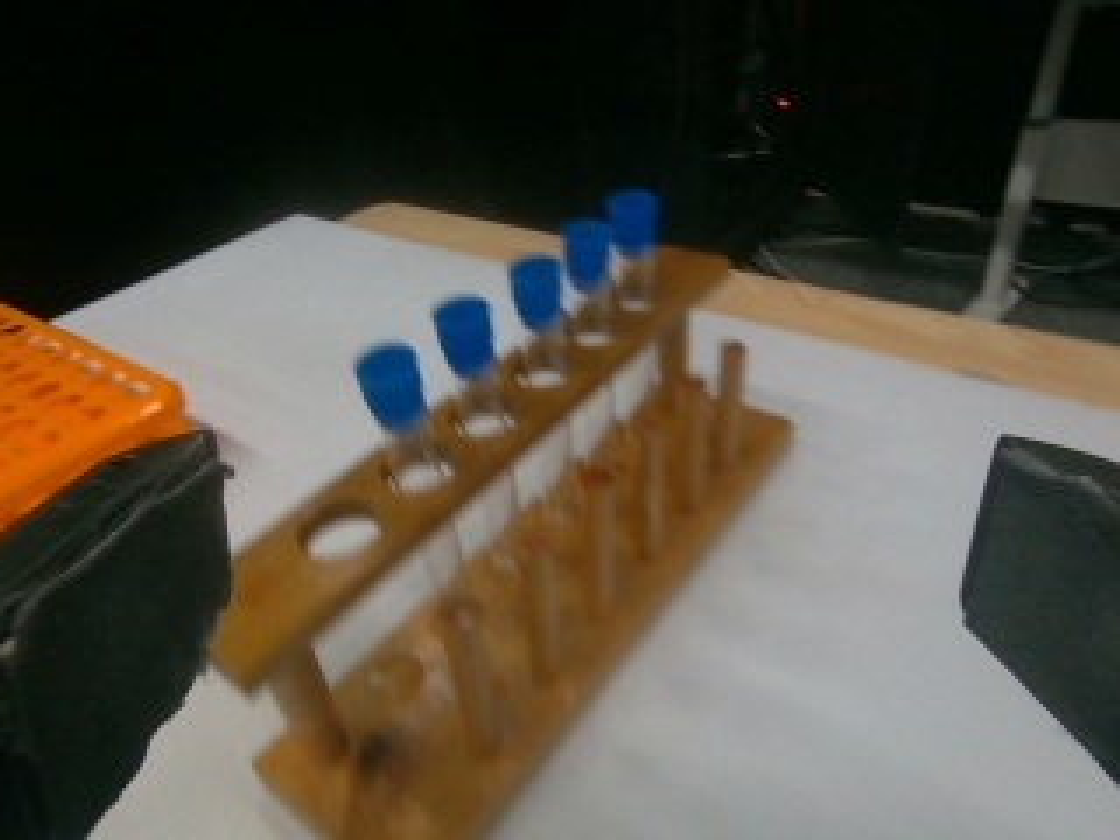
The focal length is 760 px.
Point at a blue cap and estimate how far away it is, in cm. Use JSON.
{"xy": [386, 369], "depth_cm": 19.2}
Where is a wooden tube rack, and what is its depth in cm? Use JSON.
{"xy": [400, 757], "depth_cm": 22.2}
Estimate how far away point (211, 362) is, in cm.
47.3
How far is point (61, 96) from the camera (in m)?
1.01
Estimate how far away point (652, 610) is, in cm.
26.2
